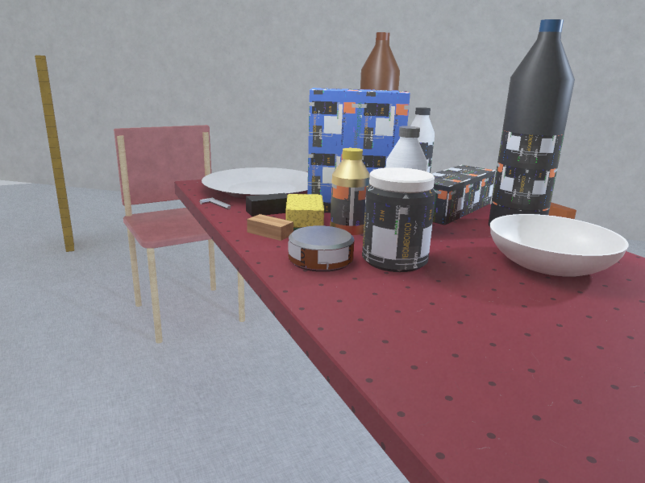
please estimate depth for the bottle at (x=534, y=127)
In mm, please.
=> 711 millimetres
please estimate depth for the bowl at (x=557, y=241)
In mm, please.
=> 699 millimetres
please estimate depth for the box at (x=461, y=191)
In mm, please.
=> 822 millimetres
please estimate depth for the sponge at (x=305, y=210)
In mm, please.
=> 741 millimetres
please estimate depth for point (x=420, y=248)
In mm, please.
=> 607 millimetres
